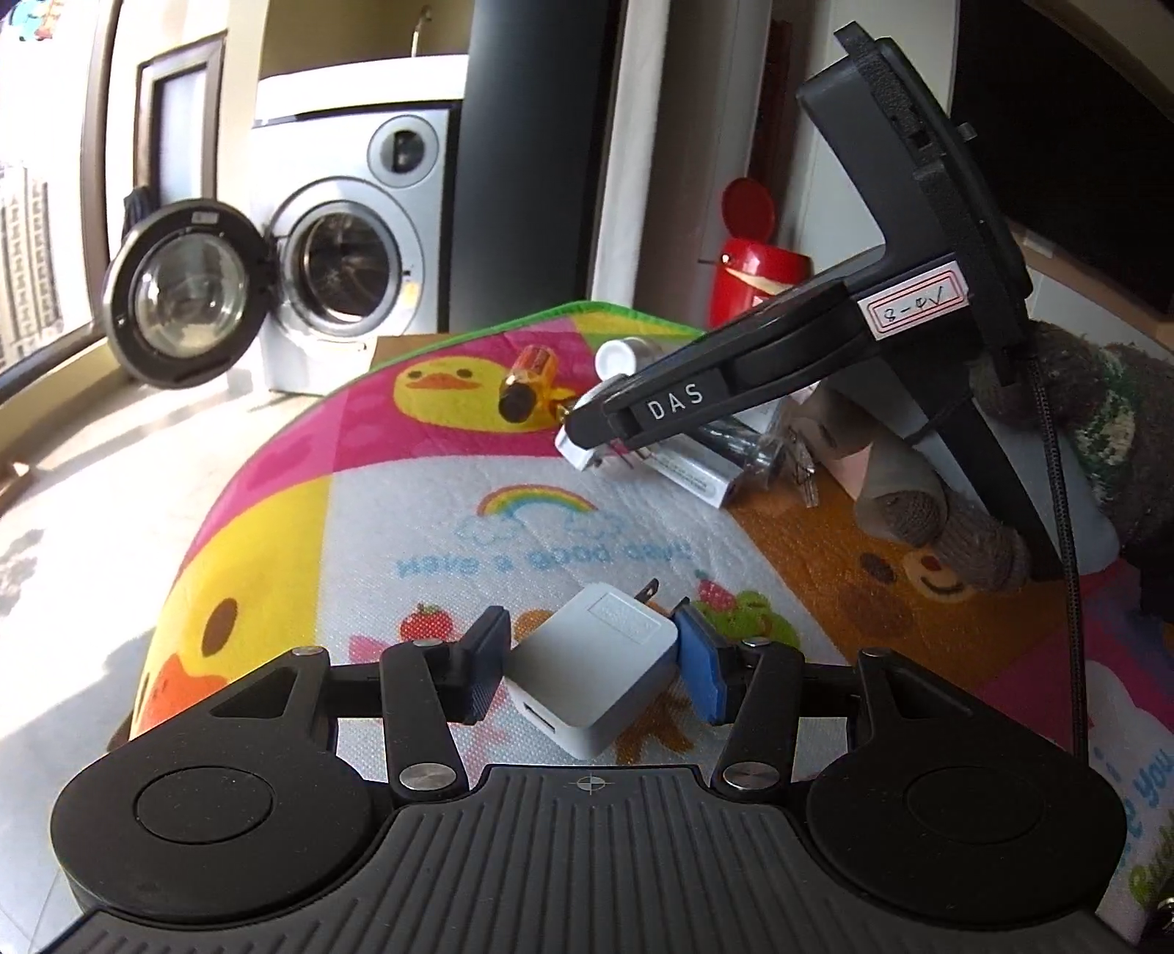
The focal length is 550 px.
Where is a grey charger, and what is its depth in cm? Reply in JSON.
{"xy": [596, 679], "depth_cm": 13.4}
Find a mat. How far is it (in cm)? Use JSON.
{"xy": [441, 529], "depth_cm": 23.0}
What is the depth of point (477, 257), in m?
1.238
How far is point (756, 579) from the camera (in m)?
0.234
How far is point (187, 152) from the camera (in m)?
1.117
